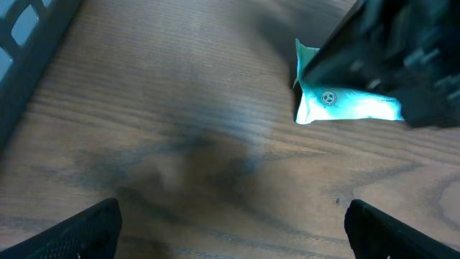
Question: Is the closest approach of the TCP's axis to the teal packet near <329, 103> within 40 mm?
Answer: No

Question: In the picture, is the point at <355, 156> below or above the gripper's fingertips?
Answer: Above

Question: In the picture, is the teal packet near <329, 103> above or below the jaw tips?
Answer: Above

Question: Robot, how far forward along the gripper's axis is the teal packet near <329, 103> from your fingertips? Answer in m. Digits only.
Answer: 0.127

